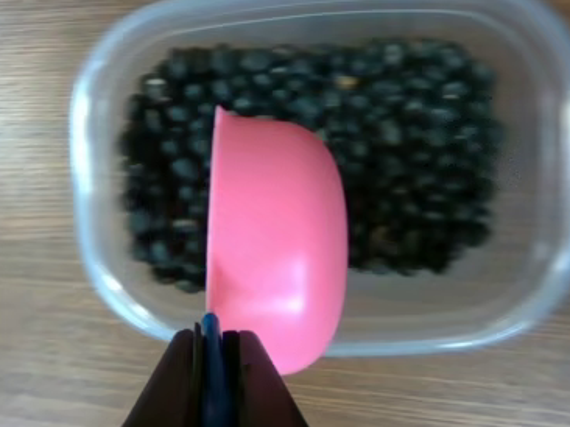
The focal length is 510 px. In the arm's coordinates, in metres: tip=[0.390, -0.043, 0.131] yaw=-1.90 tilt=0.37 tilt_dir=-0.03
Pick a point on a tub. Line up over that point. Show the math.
Tub: at (567, 187)
Where the gripper would land: (228, 313)
Error right in the picture ≈ 0.098 m
Error up in the picture ≈ 0.026 m
Picture right, in the arm's axes = (cos(yaw), sin(yaw)) = (cos(-1.90), sin(-1.90)) = (-0.323, -0.946)
Picture up, in the arm's axes = (-sin(yaw), cos(yaw)) = (0.946, -0.323)
Move = error right × picture right + error up × picture up = 0.098 × (-0.323, -0.946) + 0.026 × (0.946, -0.323) = (-0.007, -0.101) m
Goal = tip + move = (0.390, -0.043) + (-0.007, -0.101) = (0.383, -0.144) m
Distance to move = √((-0.007)² + (-0.101)²) = 0.101 m
Lined up before moving (within 0.02 m)? 0.101 ≥ 0.02, so no
